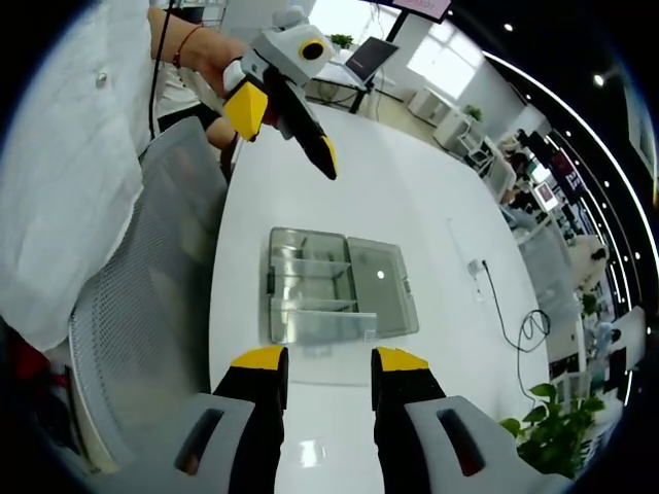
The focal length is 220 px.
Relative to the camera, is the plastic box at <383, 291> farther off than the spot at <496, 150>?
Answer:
No.
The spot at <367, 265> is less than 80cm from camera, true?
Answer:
Yes.
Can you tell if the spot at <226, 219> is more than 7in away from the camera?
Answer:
Yes.
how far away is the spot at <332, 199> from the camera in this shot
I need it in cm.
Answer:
It's roughly 44.3cm from the lens.
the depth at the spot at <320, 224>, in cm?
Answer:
The camera is 39.9cm from the spot at <320, 224>.
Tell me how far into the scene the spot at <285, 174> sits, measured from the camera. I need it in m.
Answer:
The spot at <285, 174> sits about 0.434m away.
